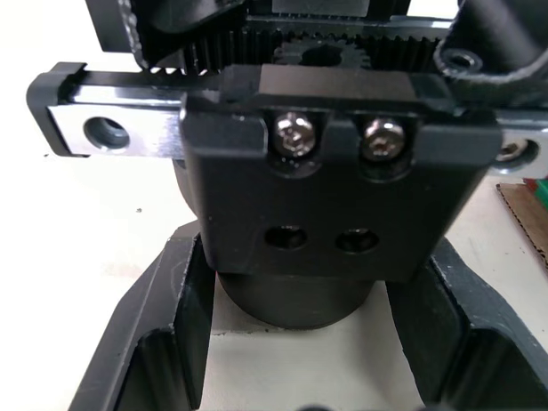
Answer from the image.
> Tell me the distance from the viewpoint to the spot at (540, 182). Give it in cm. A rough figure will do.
11 cm
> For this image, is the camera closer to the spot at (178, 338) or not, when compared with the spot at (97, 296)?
Yes
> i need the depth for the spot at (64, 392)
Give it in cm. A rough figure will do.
8 cm
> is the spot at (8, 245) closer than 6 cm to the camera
No
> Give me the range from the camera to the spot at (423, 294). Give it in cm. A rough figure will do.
7 cm
